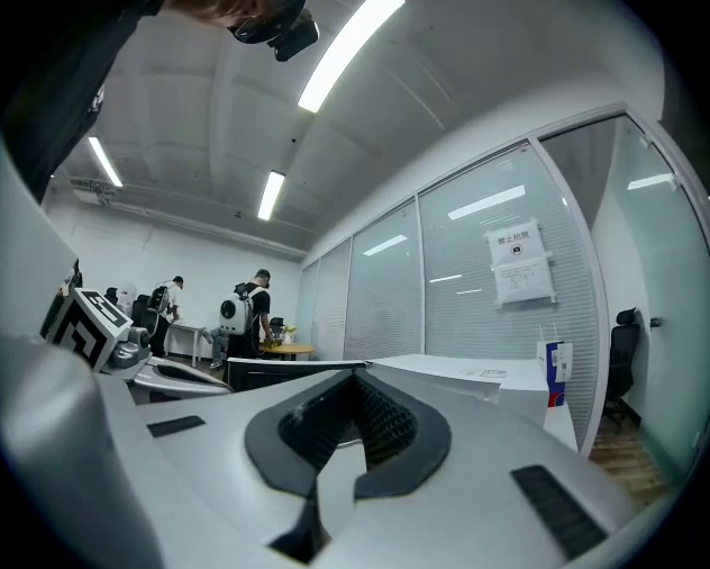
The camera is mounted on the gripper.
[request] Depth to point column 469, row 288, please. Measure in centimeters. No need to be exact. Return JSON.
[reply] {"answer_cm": 96}
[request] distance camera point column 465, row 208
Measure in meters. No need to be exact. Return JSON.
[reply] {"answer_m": 1.06}
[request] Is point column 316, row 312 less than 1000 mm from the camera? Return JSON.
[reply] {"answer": false}
